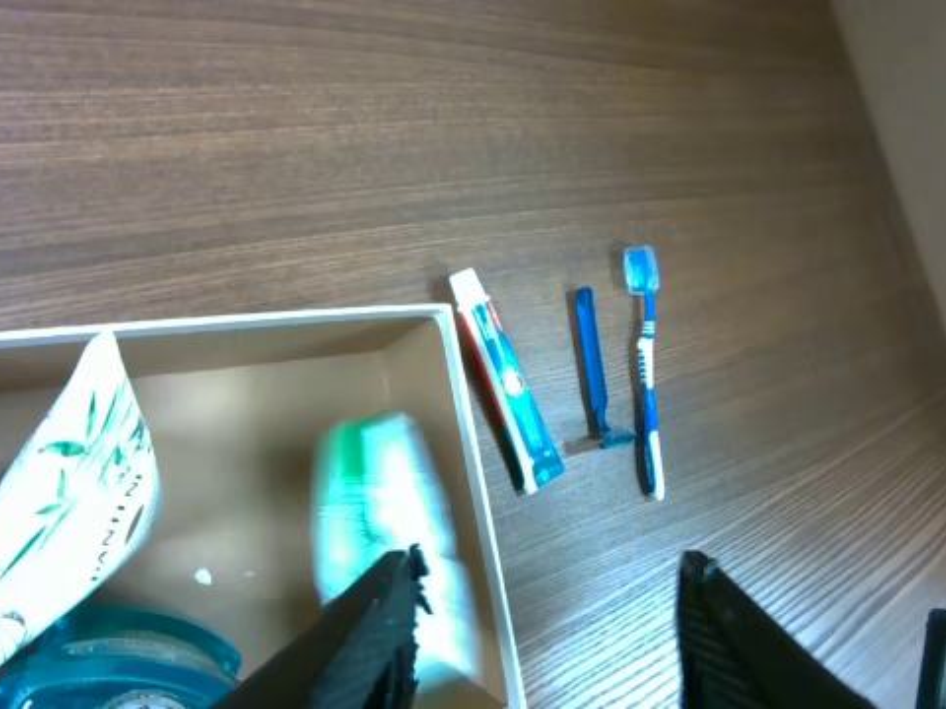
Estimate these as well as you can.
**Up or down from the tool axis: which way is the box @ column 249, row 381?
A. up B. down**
B

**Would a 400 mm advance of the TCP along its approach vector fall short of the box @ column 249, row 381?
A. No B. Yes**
A

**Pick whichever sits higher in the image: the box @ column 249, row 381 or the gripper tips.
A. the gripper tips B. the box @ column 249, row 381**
B

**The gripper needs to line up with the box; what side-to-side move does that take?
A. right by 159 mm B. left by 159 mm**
B

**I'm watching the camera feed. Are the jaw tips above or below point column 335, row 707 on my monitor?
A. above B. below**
A

